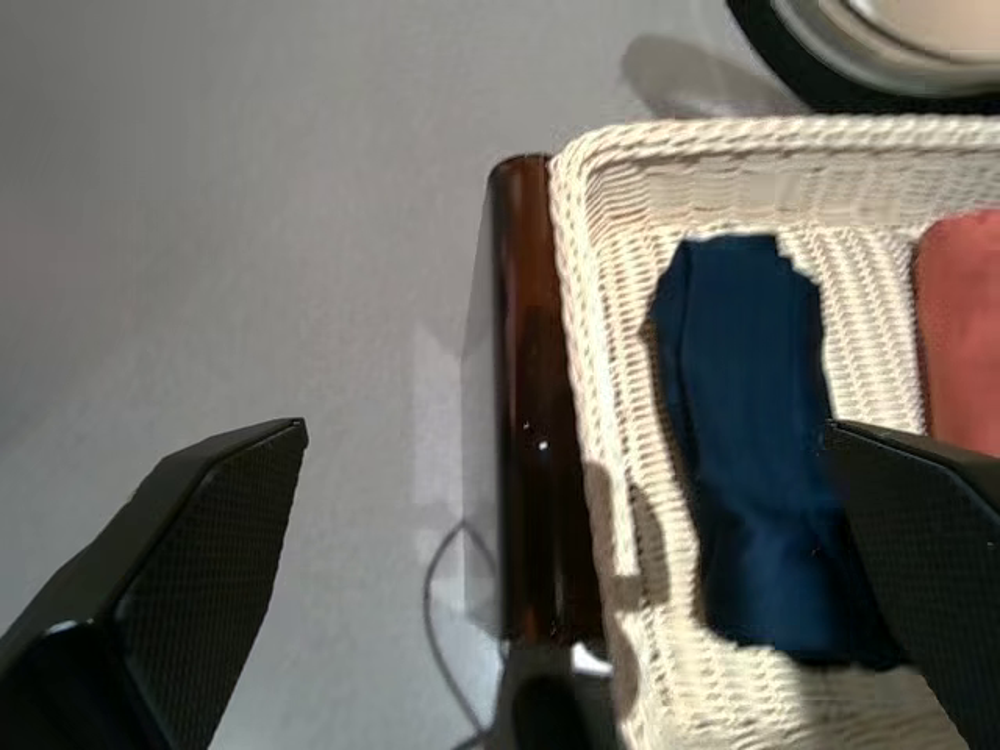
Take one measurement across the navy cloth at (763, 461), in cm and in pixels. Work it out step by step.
True size ≈ 21.4 cm
Opposite edges: (712, 239), (810, 663)
Size in the image = √((810 - 712)² + (663 - 239)²) = 435 px
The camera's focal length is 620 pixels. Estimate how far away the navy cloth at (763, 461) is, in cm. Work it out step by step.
Distance from the camera = focal length · true size / size in the image = 620 · 21.4 / 435 = 30.5 cm
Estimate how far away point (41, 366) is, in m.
0.768
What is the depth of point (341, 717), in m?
0.602
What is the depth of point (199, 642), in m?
0.075
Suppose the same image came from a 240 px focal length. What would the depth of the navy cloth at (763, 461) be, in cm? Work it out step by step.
Distance from the camera = focal length · true size / size in the image = 240 · 21.4 / 435 = 11.8 cm
